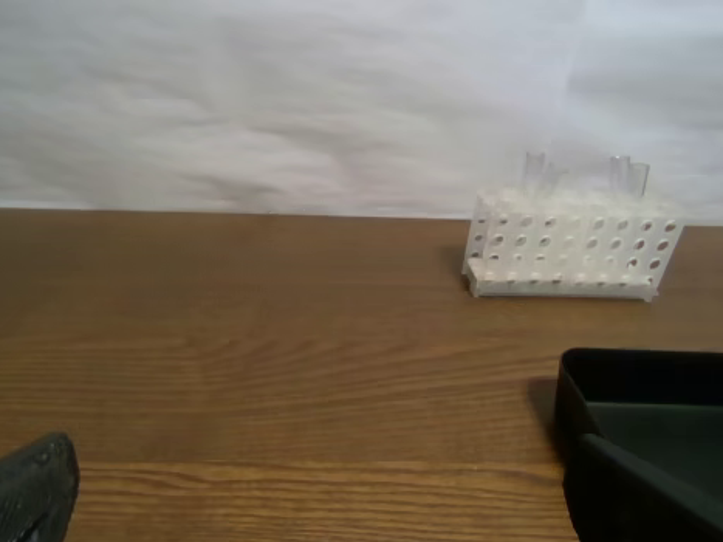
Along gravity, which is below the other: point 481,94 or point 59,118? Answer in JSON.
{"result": "point 59,118"}

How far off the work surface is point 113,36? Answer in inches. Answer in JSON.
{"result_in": 7.9}

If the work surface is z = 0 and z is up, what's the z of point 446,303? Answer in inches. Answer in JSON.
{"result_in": 0.0}

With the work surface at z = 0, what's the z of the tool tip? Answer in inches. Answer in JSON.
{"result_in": 6.8}

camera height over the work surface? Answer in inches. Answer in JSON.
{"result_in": 9.9}

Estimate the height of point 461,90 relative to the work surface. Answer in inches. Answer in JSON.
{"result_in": 6.2}

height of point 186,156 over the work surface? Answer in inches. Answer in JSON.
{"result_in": 2.8}

